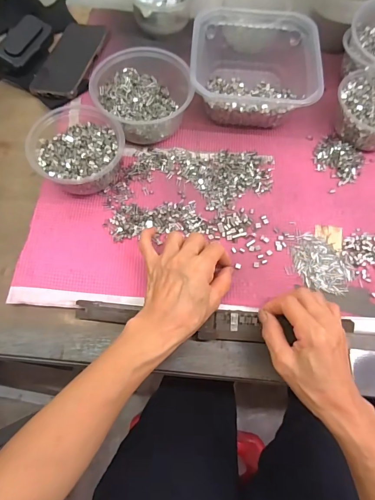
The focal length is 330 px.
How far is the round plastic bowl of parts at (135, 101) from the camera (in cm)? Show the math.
Endpoints: (89, 94), (194, 94)
Real size ≈ 14.8 cm
Size in pixels = 194 − 89 = 105 px
Distance from the camera = focal length × real size / size in pixels = 330 × 14.8 / 105 = 46.5 cm
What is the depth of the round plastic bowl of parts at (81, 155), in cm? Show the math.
Endpoints: (24, 148), (124, 148)
Real size ≈ 13.0 cm
Size in pixels = 124 − 24 = 100 px
Distance from the camera = focal length × real size / size in pixels = 330 × 13.0 / 100 = 42.9 cm
